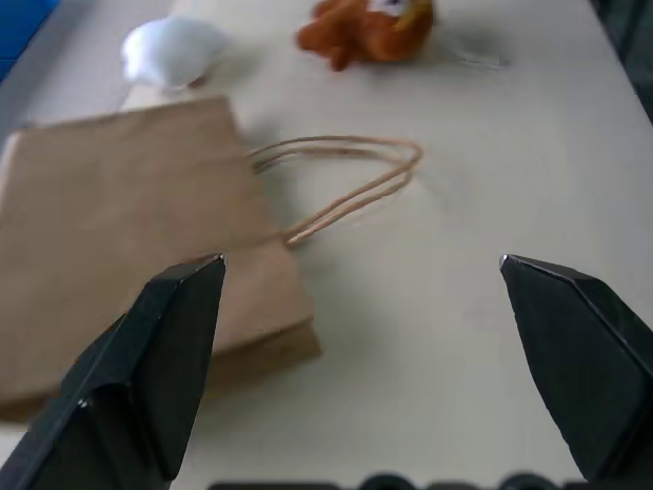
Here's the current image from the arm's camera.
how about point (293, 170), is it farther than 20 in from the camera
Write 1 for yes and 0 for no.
0
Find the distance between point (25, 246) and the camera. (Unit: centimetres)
I'd say 20.2 cm.
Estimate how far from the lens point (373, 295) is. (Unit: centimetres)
Approximately 20.4 cm.
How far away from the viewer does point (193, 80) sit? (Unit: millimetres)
Approximately 332 mm.
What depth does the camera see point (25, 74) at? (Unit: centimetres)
Roughly 40.5 cm.
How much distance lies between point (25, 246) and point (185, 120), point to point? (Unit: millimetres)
Roughly 121 mm in a straight line.
